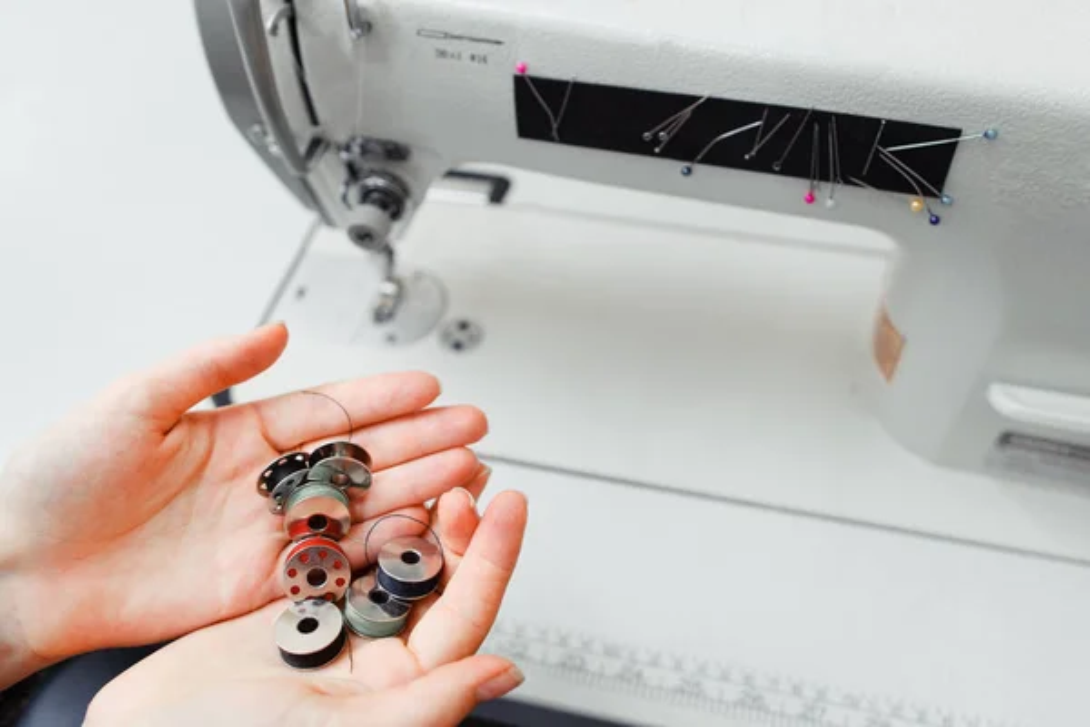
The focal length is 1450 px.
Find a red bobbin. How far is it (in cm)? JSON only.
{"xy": [315, 569], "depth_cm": 44.9}
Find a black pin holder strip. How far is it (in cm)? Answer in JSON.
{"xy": [725, 115], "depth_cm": 44.3}
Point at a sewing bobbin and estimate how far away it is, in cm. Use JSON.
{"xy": [311, 635], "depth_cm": 43.2}
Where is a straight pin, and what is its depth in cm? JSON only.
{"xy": [951, 140], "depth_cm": 43.0}
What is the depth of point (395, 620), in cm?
43.5
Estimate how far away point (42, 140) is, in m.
0.66
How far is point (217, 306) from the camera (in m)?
0.59
